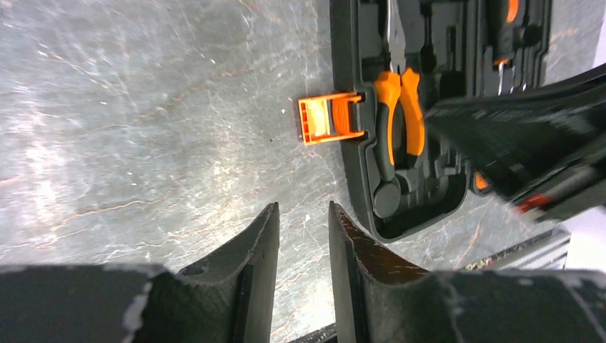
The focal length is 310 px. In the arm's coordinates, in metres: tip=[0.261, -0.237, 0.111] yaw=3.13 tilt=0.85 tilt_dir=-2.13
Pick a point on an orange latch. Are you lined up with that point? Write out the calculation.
Orange latch: pixel (324, 113)
Where the gripper would land, going straight down: (236, 175)
Error right in the picture ≈ 0.071 m
Error up in the picture ≈ 0.047 m
Picture right, in the arm's axes = (cos(yaw), sin(yaw)) = (cos(3.13), sin(3.13)) = (-1.000, 0.012)
Picture up, in the arm's axes = (-sin(yaw), cos(yaw)) = (-0.012, -1.000)
Move = error right × picture right + error up × picture up = 0.071 × (-1.000, 0.012) + 0.047 × (-0.012, -1.000) = (-0.072, -0.046) m
Target = tip + move = (0.261, -0.237) + (-0.072, -0.046) = (0.189, -0.283) m
Distance to move = √((-0.072)² + (-0.046)²) = 0.085 m
Lined up (within 0.02 m)? 0.085 ≥ 0.02, so no
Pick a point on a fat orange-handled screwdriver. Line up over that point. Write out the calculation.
Fat orange-handled screwdriver: pixel (502, 39)
Where the gripper would land, going straight down: (236, 175)
Error right in the picture ≈ 0.285 m
Error up in the picture ≈ 0.124 m
Picture right, in the arm's axes = (cos(yaw), sin(yaw)) = (cos(3.13), sin(3.13)) = (-1.000, 0.012)
Picture up, in the arm's axes = (-sin(yaw), cos(yaw)) = (-0.012, -1.000)
Move = error right × picture right + error up × picture up = 0.285 × (-1.000, 0.012) + 0.124 × (-0.012, -1.000) = (-0.286, -0.121) m
Target = tip + move = (0.261, -0.237) + (-0.286, -0.121) = (-0.025, -0.358) m
Distance to move = √((-0.286)² + (-0.121)²) = 0.311 m
Lined up before moving (within 0.02 m)? 0.311 ≥ 0.02, so no
